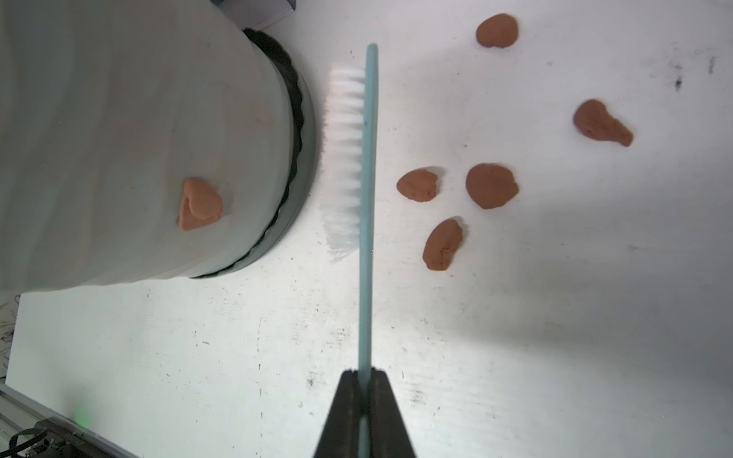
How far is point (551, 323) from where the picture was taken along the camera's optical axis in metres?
0.158

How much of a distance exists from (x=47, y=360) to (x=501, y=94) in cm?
61.8

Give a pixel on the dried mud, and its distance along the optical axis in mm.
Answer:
(199,206), 163 mm

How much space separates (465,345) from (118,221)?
0.655ft

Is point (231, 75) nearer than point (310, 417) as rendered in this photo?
Yes

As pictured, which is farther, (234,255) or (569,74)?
(234,255)

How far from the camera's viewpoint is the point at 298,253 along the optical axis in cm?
22.8

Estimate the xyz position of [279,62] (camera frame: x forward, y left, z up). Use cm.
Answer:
(24.9, 7.8, 13.9)

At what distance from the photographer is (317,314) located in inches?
8.49

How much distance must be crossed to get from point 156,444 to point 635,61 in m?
0.468

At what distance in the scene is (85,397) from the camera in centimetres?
33.3

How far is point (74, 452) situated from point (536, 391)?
1.569 ft

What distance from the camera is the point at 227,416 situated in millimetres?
241

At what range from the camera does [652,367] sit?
0.141m

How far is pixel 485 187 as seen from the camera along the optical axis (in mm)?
177

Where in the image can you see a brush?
[367,192]

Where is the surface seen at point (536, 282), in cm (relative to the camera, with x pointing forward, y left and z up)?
(16.3, -9.5, -2.8)

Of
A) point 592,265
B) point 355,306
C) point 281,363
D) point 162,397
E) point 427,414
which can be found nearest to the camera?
point 592,265

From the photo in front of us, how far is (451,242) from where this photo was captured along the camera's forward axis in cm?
17.7
